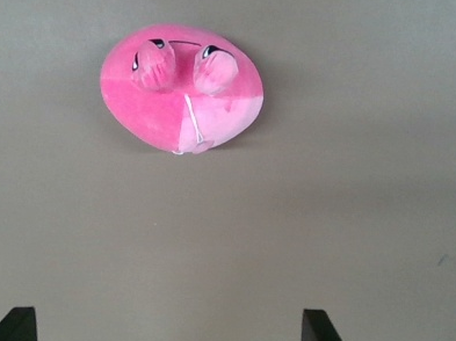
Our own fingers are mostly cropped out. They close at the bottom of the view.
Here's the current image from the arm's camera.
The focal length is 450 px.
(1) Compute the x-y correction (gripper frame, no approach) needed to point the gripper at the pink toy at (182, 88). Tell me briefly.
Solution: Move 0.2in to the left and 4.6in up.
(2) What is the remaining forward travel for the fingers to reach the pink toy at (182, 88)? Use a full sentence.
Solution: To be level with the pink toy at (182, 88), the gripper must still advance 12.4in.
